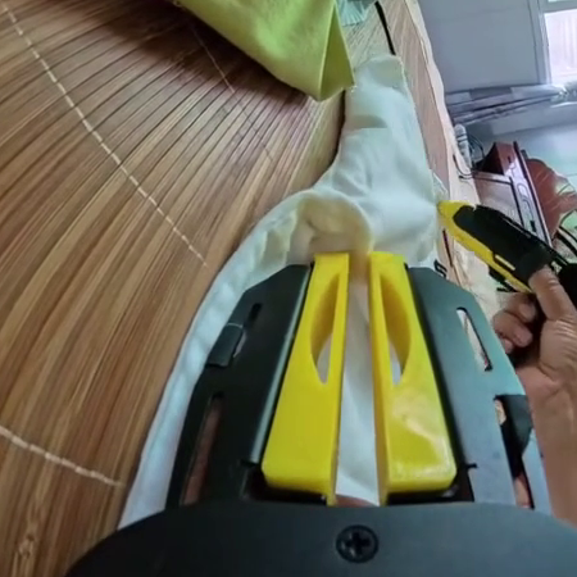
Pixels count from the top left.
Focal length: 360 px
Estimate the distance between the camera and point column 503, row 128. A rough figure will do. 215 cm
Tell me the distance from the viewpoint to point column 203, row 312. A rough figure will do. 13 cm
What's the camera's distance to point column 203, row 68? A rough figure will do. 14 cm
How far into the scene is point column 160, row 394, counting from the camera? A rough figure will do. 11 cm
In this image, which is closer: point column 245, row 527 or point column 101, row 160? Point column 245, row 527
Determine whether point column 213, row 173 is positioned at a distance of less than 20 cm from the camera. Answer yes or no. Yes
How far off is point column 245, row 527 from point column 203, row 68? A rough figure will do. 16 cm
